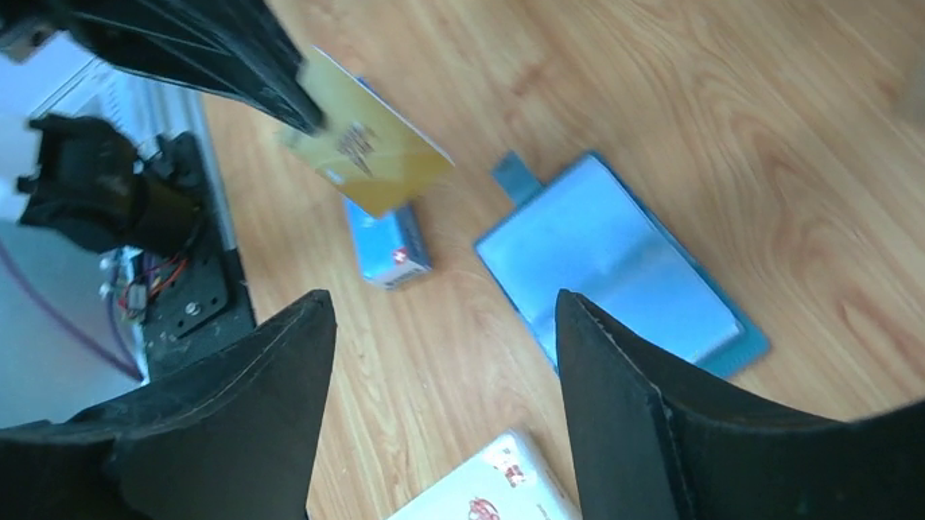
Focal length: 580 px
[INFO] claw tip to the tan-gold credit card distance (cm): 7.6
